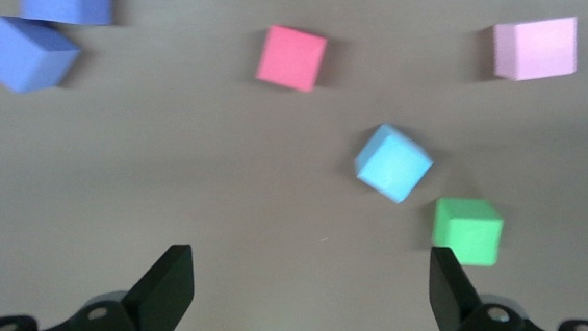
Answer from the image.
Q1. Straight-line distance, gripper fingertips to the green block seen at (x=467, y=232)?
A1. Around 0.359 m, I'd say.

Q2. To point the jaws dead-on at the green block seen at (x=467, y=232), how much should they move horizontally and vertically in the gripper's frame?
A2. The gripper should go 0.165 m right and 0.101 m down.

